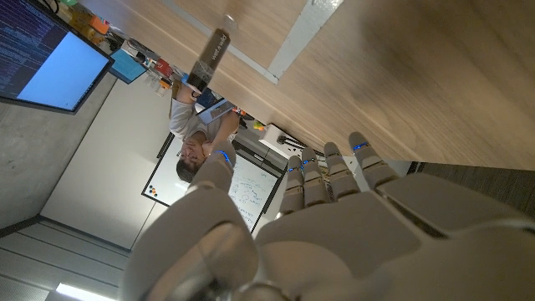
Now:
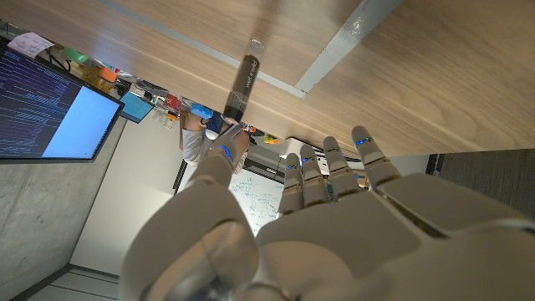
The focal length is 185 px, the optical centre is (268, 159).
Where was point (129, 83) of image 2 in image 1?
[122, 39]
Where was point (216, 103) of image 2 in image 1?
hidden
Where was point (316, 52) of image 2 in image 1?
[281, 38]
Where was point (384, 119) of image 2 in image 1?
[344, 118]
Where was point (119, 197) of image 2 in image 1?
[99, 157]
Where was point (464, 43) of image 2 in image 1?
[393, 54]
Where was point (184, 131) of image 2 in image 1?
[174, 101]
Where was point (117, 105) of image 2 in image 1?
[106, 60]
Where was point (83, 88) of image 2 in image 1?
[69, 33]
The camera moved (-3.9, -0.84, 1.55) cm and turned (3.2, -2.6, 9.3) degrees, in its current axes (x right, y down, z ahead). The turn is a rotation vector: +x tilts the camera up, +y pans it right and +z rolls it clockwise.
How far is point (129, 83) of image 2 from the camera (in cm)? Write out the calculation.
In image 1: (122, 39)
Lens distortion: small, but non-square pixels can throw off triangulation
Depth by eye: about 114.9 cm
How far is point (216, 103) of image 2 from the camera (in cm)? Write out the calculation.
In image 1: hidden, so can't triangulate
Depth by eye: about 42.2 cm
